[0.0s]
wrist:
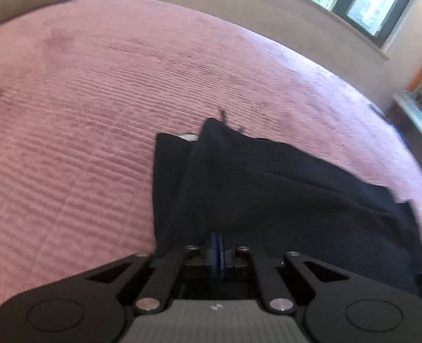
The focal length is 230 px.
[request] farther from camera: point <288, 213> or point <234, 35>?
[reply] Point <234, 35>.
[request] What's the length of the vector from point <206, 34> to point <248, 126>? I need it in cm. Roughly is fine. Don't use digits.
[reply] Fifty-five centimetres.
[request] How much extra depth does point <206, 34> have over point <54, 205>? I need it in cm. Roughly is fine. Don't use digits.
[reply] Fifty-five centimetres.
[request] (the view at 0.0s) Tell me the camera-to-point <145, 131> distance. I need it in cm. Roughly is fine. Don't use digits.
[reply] Twenty-nine centimetres.
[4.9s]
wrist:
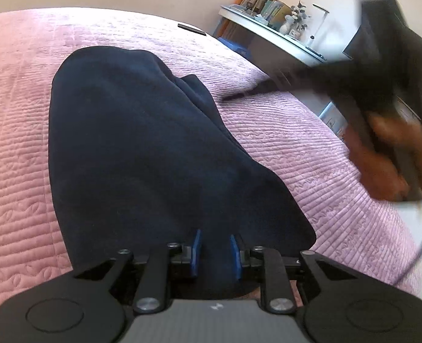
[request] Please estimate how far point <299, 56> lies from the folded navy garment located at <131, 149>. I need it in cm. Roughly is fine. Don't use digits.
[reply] One hundred fifty-three centimetres.
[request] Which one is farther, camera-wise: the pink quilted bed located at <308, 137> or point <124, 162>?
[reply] The pink quilted bed located at <308, 137>.
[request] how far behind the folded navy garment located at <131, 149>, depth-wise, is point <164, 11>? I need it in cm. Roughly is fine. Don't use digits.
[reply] One hundred forty-four centimetres.
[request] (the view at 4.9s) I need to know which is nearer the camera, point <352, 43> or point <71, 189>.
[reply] Point <71, 189>.
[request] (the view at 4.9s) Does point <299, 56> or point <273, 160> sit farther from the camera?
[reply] Point <299, 56>.
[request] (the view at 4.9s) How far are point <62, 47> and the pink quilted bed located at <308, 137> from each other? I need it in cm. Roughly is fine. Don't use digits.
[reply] Sixty-seven centimetres.
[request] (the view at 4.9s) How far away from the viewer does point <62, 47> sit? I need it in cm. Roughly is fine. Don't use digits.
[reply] Forty-one centimetres.
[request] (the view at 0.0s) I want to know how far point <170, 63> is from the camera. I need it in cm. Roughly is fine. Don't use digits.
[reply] Forty-six centimetres.
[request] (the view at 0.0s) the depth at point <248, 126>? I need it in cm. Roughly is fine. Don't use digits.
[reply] Thirty-nine centimetres.
